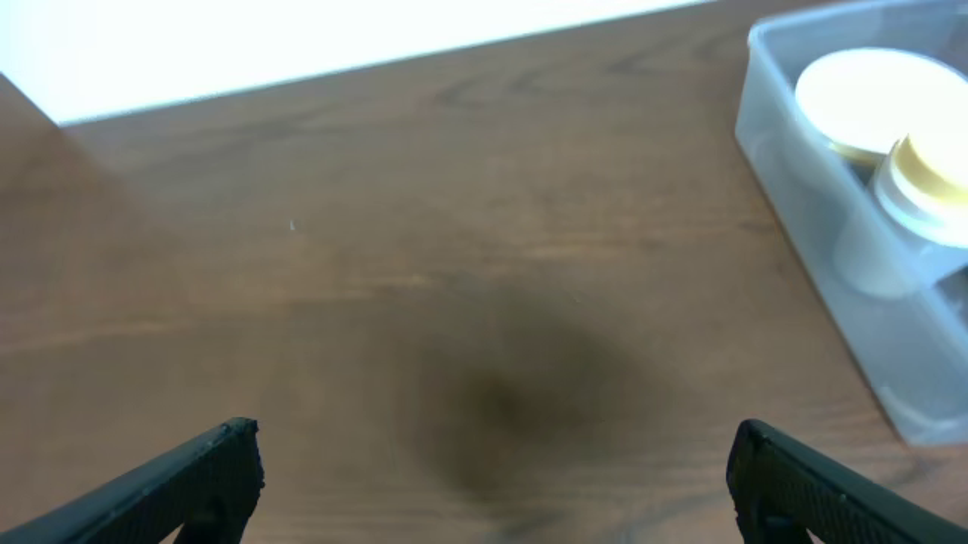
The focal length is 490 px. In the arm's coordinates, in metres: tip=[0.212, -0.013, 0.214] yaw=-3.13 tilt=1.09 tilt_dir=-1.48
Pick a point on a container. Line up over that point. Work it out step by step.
Container: pixel (905, 330)
Going straight down, the gripper lands: below the image
Offset right in the image: about 0.200 m
Offset up in the image: about 0.099 m
Image right, in the arm's axes = (cos(yaw), sin(yaw)) = (cos(-3.13), sin(-3.13)) = (-1.000, -0.012)
Image up, in the arm's axes = (-sin(yaw), cos(yaw)) = (0.012, -1.000)
Move = offset right * image right + offset up * image up = 0.200 * (-1.000, -0.012) + 0.099 * (0.012, -1.000) = (-0.199, -0.101) m
Target = tip + move = (0.212, -0.013) + (-0.199, -0.101) = (0.013, -0.114) m
Distance to move = sqrt((-0.199)^2 + (-0.101)^2) = 0.223 m
Already lined up (within 0.02 m)? 0.223 >= 0.02, so no
